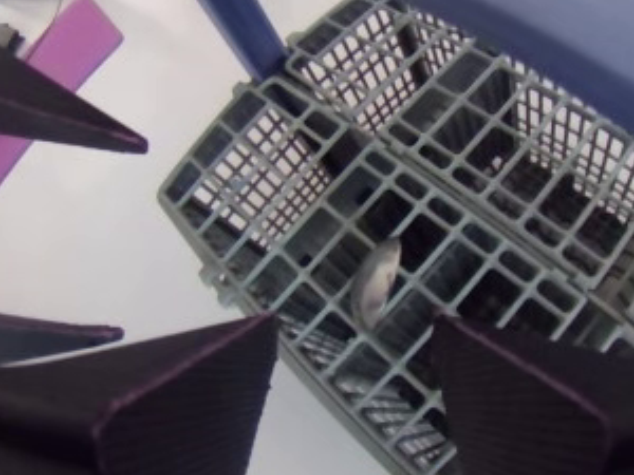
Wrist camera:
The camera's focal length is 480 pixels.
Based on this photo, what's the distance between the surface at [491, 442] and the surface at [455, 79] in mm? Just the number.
130

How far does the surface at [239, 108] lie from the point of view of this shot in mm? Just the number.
190

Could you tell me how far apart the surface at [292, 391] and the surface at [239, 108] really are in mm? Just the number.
162

